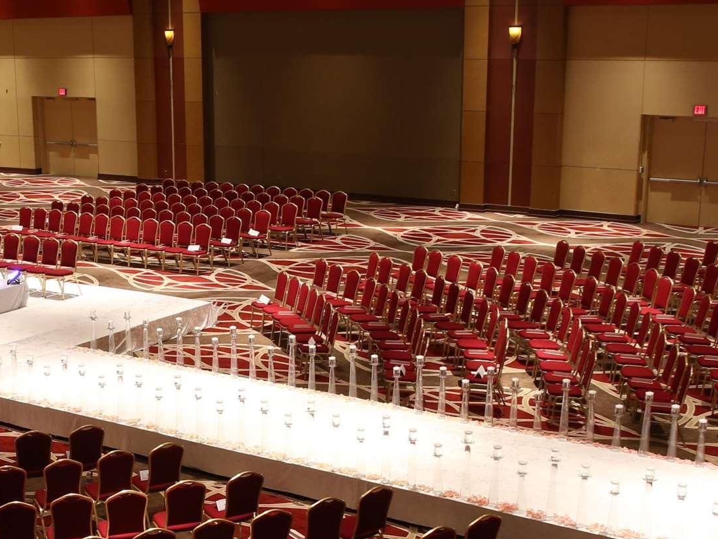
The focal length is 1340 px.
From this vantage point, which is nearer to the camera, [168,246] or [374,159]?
[168,246]

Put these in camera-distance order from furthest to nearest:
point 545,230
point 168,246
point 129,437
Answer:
point 545,230
point 168,246
point 129,437

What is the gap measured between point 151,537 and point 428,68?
1855cm

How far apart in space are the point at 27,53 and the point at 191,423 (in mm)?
21124

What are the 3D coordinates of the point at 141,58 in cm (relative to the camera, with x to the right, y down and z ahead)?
(-468, -452, 2889)

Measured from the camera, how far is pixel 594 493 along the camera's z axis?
33.4ft

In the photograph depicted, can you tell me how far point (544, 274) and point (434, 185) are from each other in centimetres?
999

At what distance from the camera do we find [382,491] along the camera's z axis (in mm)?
9448

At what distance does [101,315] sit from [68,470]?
21.0 ft

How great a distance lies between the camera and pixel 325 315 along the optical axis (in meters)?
14.7

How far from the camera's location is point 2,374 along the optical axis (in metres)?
13.5

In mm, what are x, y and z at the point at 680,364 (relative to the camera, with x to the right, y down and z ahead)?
(2795, 866, 12590)

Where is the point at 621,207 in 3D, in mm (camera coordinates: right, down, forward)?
(4421, -1020, 24559)

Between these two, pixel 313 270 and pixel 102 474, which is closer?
pixel 102 474

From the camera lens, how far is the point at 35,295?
1755 cm

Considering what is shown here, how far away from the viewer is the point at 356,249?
21.6m

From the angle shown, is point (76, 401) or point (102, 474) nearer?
point (102, 474)

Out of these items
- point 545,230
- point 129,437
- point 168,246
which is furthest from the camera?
point 545,230

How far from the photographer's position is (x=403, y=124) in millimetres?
26558

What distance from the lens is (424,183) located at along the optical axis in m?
26.5

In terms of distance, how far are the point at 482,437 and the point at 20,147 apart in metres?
22.7

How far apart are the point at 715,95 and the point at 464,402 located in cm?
1352

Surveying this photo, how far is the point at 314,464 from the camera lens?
1079 cm
